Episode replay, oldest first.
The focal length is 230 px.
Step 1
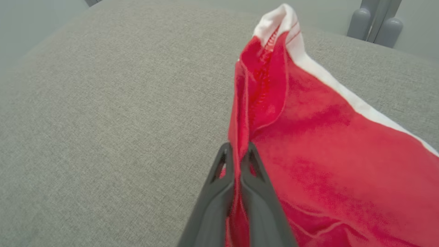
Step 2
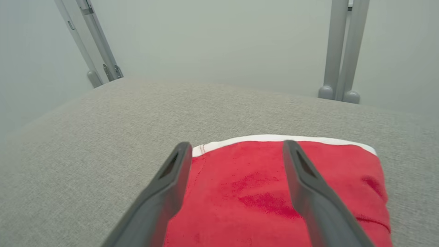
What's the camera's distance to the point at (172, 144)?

Roughly 31 centimeters.

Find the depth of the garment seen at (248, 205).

The camera is 17 centimeters from the garment seen at (248, 205).

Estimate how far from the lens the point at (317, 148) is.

Around 19 centimeters.

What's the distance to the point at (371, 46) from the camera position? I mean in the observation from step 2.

I'd say 52 centimeters.

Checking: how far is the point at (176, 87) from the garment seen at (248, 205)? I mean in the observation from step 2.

The distance is about 36 centimeters.

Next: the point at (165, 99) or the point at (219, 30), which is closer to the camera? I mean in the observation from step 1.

The point at (165, 99) is nearer.

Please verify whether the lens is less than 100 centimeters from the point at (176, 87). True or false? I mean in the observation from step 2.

True.

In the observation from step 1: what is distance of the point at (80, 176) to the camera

Estimated at 24 centimeters.

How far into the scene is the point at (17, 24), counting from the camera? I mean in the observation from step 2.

85 centimeters.

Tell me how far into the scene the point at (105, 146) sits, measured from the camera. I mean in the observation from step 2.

Somewhere near 33 centimeters.

